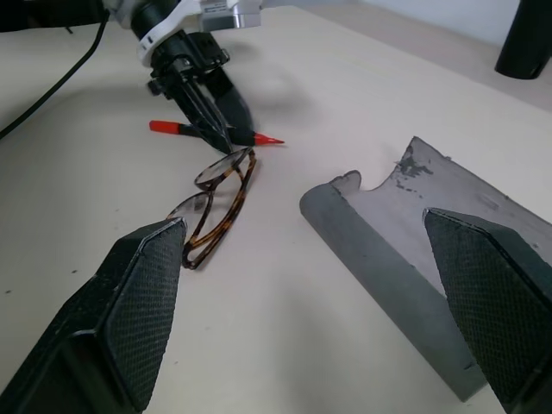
Q: In this picture, how far from the camera is the spot at pixel [472, 332]?
a. 1.4 inches
b. 3.0 inches
A: b
Q: Depth to the spot at pixel [497, 203], please.
a. 6.1 inches
b. 2.9 inches
c. 8.9 inches
d. 4.2 inches
A: c
Q: Given the spot at pixel [258, 314] and the spot at pixel [304, 201], return the one closer to the camera.
a. the spot at pixel [304, 201]
b. the spot at pixel [258, 314]
A: b
Q: What distance separates the spot at pixel [371, 228] from the camera?
a. 15.9 inches
b. 8.8 inches
c. 4.8 inches
A: b
